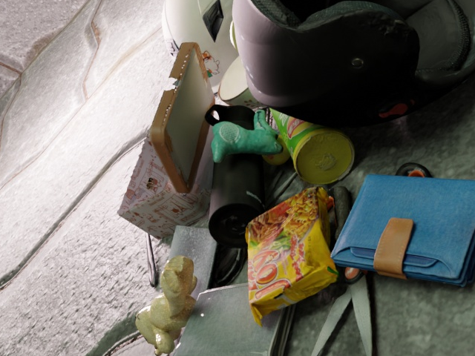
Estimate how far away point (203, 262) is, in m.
0.857
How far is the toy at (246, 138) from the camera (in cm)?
85.7
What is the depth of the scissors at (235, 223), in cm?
86.2
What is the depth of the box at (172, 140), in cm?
97.7
